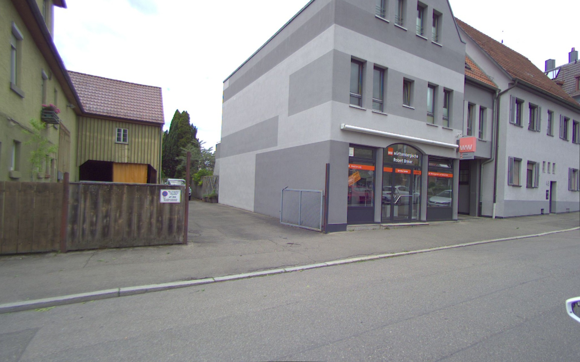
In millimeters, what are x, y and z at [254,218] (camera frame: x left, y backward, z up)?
(1508, -11998, -1357)

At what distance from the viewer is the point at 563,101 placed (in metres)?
18.7

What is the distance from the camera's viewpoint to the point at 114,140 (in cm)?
2081

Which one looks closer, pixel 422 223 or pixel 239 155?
pixel 422 223

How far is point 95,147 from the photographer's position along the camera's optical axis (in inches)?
798

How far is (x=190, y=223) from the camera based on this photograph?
10.3 m

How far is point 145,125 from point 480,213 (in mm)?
22447

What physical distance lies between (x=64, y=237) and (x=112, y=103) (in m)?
18.2

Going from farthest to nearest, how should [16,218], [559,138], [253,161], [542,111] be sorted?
[559,138], [542,111], [253,161], [16,218]

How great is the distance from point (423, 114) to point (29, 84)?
13835mm

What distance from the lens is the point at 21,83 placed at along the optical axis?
8203 mm

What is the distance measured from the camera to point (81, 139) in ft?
65.2

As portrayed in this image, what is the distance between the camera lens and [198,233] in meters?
8.57

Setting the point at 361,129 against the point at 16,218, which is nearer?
the point at 16,218

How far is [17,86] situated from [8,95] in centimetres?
58

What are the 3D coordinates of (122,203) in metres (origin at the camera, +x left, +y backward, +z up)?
(3.80, -6.68, -0.43)

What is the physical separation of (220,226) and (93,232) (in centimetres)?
392

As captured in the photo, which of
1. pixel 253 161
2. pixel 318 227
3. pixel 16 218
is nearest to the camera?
pixel 16 218

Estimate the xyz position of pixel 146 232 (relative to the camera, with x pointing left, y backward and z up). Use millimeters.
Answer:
(3387, -6897, -1096)

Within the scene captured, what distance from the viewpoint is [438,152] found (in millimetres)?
12793

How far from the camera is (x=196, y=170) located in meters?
24.9

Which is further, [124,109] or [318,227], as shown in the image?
[124,109]

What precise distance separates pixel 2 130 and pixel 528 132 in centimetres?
2258
